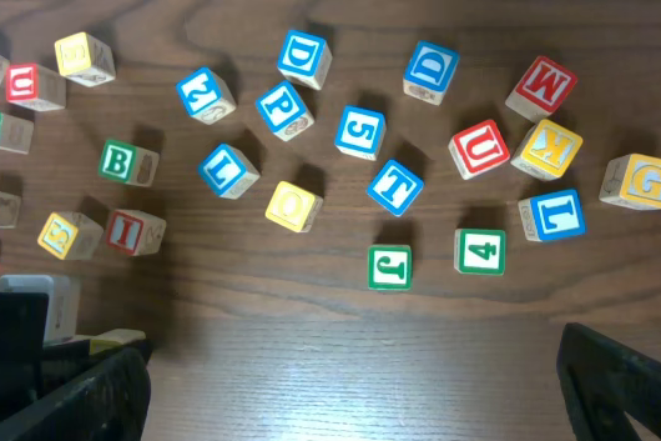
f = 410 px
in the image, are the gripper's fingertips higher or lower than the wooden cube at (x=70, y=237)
lower
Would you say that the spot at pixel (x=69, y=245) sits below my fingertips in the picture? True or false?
false
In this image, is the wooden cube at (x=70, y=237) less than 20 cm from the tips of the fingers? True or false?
false
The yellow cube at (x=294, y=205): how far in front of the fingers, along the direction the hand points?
20.3 cm
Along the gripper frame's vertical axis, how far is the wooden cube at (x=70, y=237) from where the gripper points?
7.6 cm down
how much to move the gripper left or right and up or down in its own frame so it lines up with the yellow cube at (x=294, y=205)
3.4 cm left, 4.0 cm down
